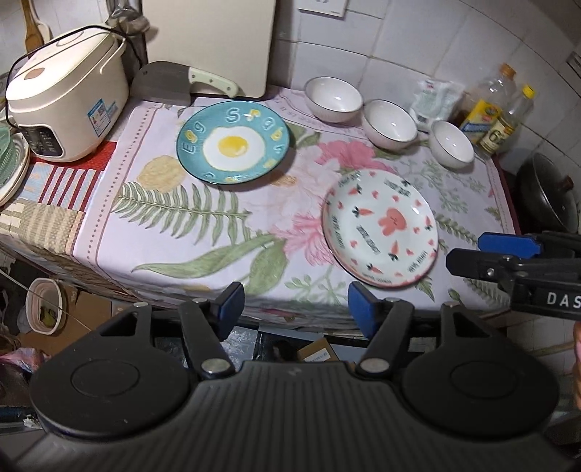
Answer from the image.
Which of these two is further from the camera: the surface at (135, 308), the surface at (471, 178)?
The surface at (471, 178)

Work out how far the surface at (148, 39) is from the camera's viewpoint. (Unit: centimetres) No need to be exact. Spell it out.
Thirty-nine centimetres

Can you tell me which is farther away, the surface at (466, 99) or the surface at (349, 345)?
The surface at (349, 345)

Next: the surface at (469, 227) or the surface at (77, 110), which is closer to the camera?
The surface at (77, 110)

